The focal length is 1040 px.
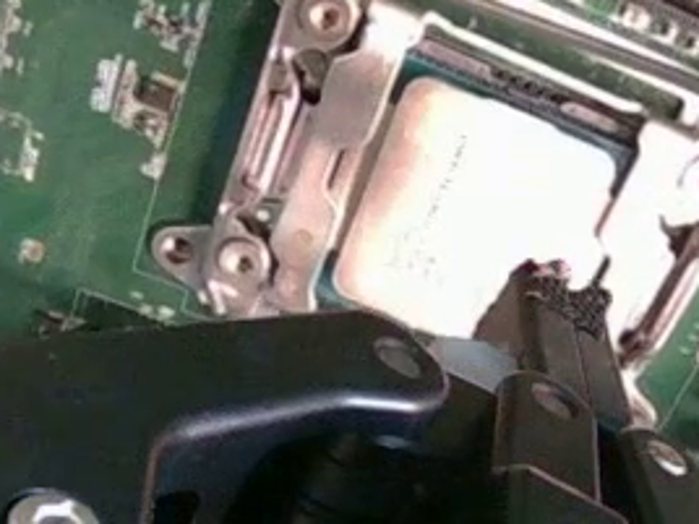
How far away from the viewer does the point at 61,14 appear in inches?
7.25

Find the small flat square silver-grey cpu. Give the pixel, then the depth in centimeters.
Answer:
(473, 199), 17.9 centimeters

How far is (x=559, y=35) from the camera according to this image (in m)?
0.16

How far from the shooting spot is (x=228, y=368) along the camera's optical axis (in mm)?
99

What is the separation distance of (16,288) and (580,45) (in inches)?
4.57

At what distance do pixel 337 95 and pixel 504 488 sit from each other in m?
0.10

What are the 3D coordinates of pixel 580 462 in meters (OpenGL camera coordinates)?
(0.025, -0.021, -0.107)

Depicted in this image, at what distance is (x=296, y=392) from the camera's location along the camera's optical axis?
0.10 metres

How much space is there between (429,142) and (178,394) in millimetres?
94

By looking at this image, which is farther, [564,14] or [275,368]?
[564,14]

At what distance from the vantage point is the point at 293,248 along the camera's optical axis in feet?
0.62

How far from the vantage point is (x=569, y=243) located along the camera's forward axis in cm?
18.0

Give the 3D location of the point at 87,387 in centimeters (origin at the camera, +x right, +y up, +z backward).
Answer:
(-2.2, -1.1, -8.8)

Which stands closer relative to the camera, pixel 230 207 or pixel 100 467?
pixel 100 467

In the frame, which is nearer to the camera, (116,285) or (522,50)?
(522,50)

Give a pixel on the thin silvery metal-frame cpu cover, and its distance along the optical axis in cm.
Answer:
(314, 74), 18.1 cm

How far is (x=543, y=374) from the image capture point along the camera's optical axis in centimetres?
13.0

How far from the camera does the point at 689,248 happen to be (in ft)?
0.60

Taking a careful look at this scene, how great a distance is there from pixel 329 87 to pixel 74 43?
4.5 cm
